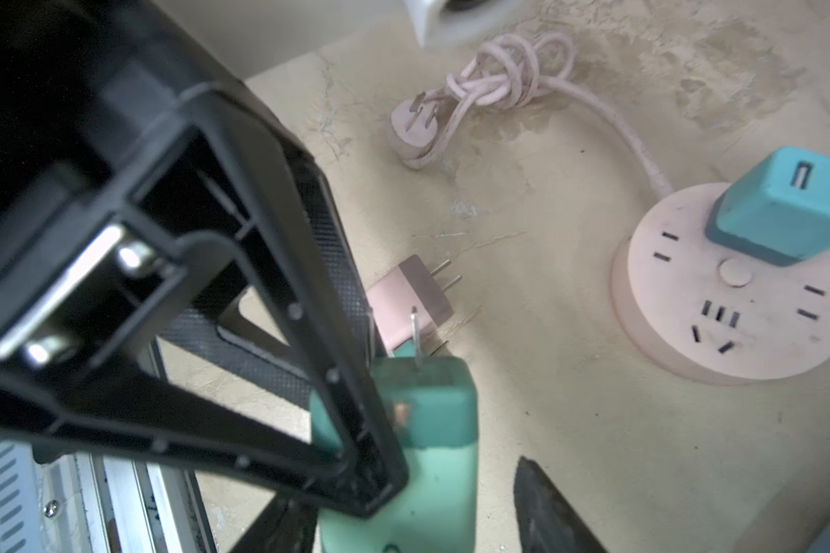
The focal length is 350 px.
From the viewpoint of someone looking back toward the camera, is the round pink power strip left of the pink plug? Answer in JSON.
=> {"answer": "yes"}
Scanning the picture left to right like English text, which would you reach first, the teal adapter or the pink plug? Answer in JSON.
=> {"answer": "the pink plug"}
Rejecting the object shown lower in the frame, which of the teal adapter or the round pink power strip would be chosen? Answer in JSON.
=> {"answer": "the teal adapter"}
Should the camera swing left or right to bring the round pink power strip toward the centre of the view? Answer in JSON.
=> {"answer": "right"}
